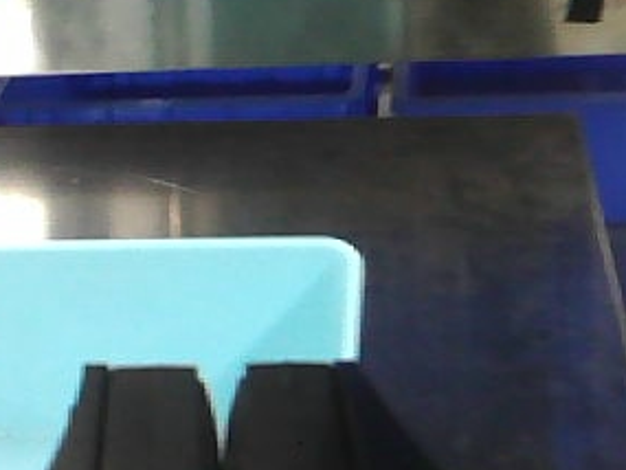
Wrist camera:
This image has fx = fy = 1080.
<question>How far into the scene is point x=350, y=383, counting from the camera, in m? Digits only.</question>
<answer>0.112</answer>
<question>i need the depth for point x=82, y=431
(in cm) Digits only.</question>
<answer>10.2</answer>
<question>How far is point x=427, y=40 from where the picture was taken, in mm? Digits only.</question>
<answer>599</answer>
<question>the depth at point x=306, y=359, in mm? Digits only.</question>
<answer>402</answer>
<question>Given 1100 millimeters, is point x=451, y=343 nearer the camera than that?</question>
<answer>yes</answer>
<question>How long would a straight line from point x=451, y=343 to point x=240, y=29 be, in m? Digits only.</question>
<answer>0.217</answer>
